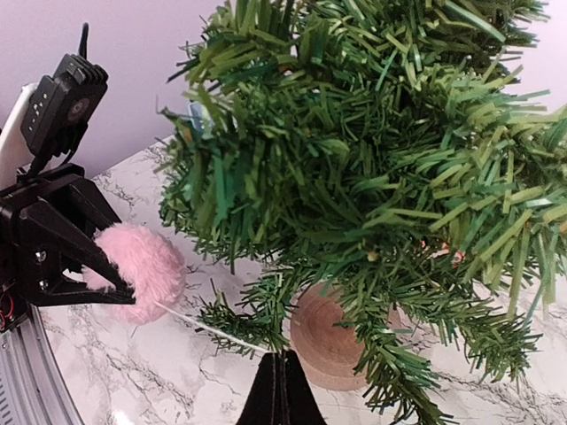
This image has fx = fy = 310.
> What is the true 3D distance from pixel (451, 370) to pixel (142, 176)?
60.9cm
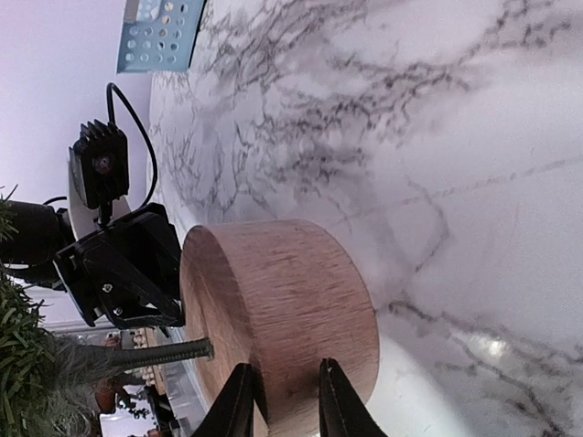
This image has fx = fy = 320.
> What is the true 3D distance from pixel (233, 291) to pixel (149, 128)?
60.8cm
